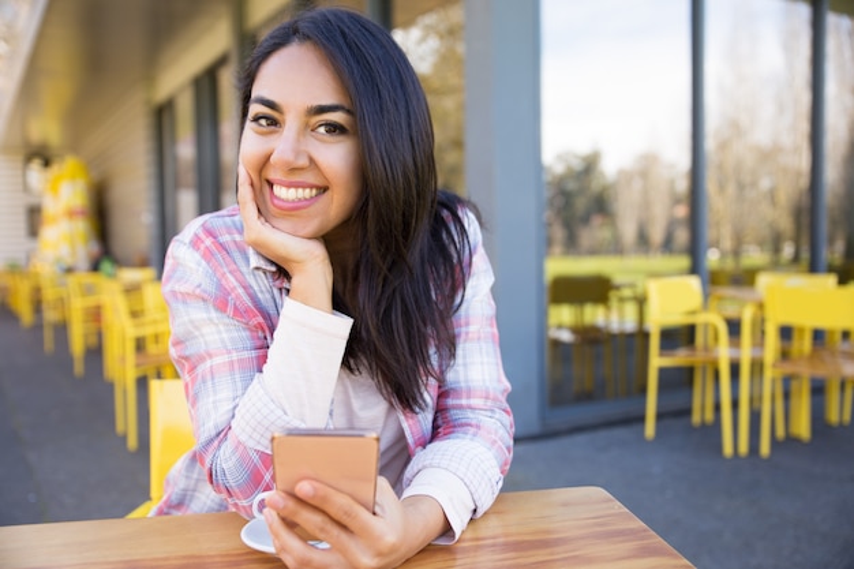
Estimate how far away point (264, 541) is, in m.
0.845
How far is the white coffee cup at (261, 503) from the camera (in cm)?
94.8
